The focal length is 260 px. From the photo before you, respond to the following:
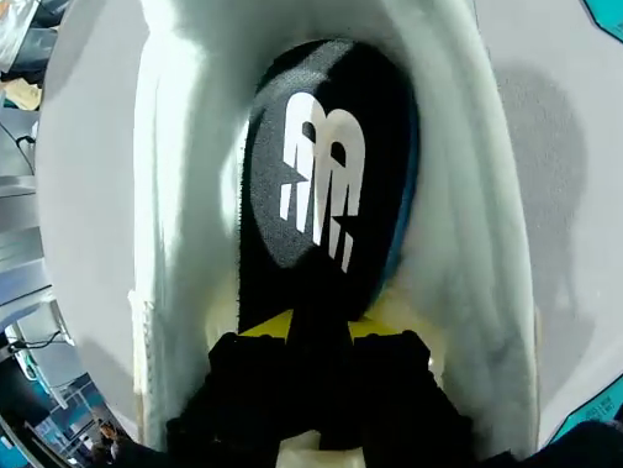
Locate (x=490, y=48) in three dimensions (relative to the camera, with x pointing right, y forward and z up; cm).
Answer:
(10.1, 9.3, 10.3)

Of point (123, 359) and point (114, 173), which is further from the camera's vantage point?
point (123, 359)

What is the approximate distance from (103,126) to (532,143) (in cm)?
29.3

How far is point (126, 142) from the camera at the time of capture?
0.142m

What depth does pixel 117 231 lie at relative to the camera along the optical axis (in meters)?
0.156

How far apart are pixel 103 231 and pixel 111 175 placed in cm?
4.6

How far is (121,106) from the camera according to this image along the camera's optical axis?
0.452ft

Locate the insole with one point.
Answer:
[327, 164]

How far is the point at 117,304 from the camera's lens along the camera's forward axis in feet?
0.563

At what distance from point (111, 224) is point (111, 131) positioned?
70mm

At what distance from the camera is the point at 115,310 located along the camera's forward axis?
17.4 centimetres

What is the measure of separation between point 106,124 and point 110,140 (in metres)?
0.016

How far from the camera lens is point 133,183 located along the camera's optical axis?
5.74 inches

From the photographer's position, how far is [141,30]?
0.124 m

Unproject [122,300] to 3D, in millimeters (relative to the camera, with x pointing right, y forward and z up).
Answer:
(-154, 169, -57)

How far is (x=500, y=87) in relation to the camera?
0.321ft

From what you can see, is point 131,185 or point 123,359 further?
point 123,359
